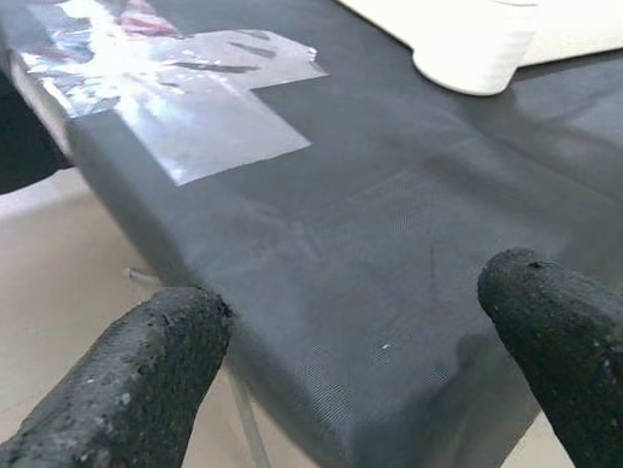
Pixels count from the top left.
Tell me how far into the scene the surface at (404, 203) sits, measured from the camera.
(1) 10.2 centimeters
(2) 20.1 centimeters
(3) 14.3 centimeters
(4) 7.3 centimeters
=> (2) 20.1 centimeters
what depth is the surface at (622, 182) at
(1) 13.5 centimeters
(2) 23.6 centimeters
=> (2) 23.6 centimeters
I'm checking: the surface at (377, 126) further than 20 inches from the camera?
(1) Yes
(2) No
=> (2) No
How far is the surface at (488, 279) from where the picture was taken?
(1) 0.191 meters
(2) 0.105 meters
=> (2) 0.105 meters
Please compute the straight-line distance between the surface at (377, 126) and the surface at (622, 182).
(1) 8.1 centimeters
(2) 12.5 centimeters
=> (2) 12.5 centimeters
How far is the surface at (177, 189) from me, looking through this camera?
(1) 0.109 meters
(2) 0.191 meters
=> (2) 0.191 meters
